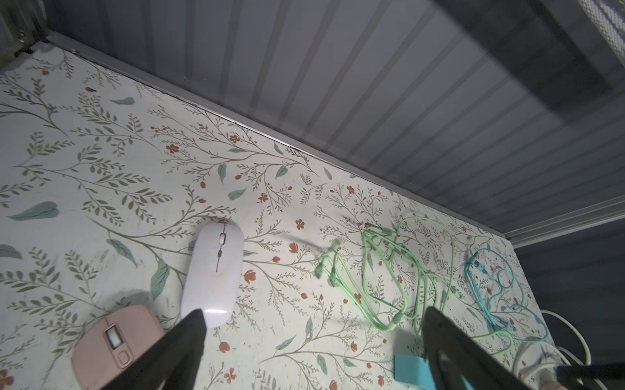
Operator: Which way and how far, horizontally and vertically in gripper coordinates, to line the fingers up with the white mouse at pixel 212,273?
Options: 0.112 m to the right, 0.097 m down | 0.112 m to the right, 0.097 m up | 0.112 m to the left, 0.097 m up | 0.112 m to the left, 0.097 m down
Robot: 0.112 m to the left, 0.097 m down
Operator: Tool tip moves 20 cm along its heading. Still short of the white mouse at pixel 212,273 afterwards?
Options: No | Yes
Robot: No
